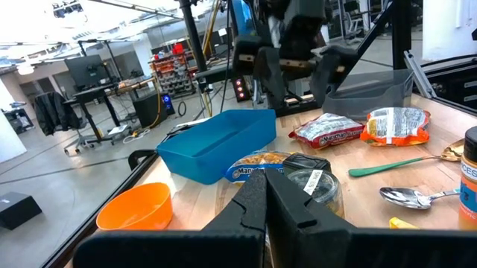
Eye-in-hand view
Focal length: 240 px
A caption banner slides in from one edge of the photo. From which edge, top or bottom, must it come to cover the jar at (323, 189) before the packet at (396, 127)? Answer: bottom
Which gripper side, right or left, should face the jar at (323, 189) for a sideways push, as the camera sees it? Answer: right
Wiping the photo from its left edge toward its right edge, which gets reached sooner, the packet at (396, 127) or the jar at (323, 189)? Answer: the jar
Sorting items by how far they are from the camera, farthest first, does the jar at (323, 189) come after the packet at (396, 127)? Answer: yes
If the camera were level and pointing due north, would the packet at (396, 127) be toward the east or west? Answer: east
